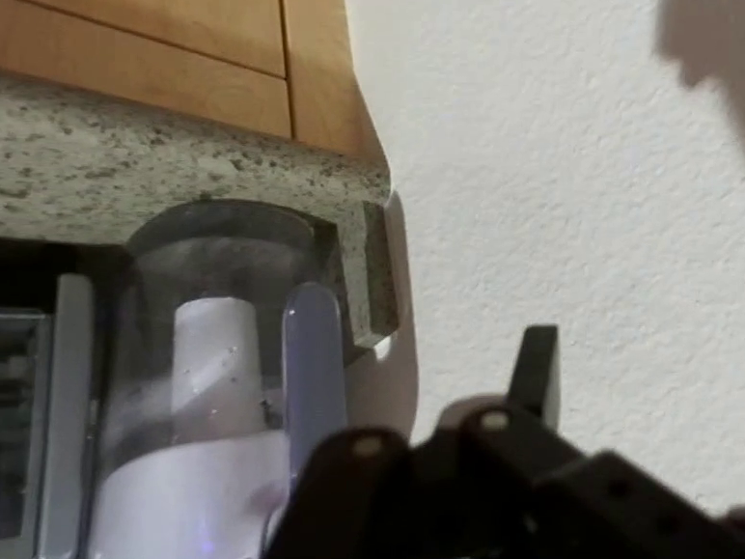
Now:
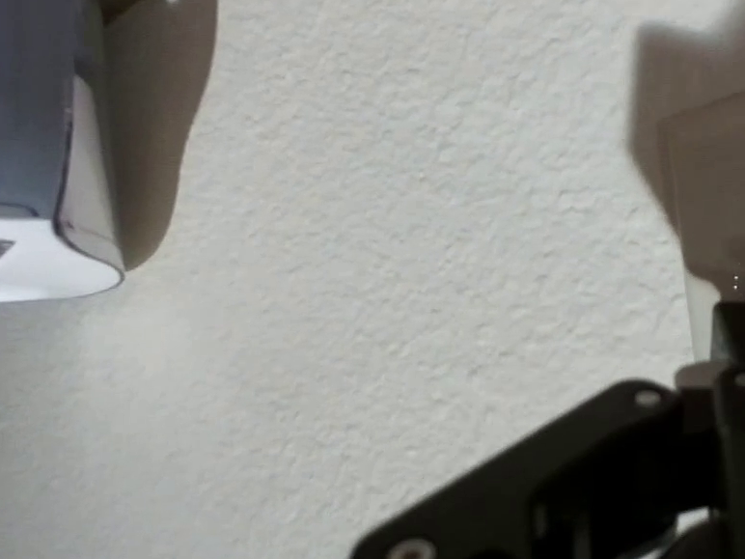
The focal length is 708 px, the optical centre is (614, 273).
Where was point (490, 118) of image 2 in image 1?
[638, 442]
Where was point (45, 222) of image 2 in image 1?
hidden
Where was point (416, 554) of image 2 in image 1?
on the gripper
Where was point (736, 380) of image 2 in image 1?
on the gripper
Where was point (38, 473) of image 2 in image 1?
out of view
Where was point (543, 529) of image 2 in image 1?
on the gripper
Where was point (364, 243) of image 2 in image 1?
hidden
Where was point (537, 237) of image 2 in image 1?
hidden
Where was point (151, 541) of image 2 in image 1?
out of view
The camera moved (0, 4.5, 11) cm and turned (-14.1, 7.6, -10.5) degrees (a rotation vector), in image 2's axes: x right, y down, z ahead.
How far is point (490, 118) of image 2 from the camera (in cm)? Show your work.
Match in image 1: (638, 442)
Lens distortion: small
Corrected for the turn = (638, 442) rotated by (14.1, -7.6, 10.5) degrees = (530, 259)
Shift in y = 259 - 118 = 141 px
Pixels from centre = 259 - 273 = -14 px
Depth = (focal length * move down - pixels from centre * move ahead) / shift = (708 * 4.5 - (-14) * 11) / 141 = (3186 - (-154)) / 141 = 3340 / 141 = 23.7 cm
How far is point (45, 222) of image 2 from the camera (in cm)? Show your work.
Match in image 1: hidden, so can't triangulate
Depth: about 27.9 cm
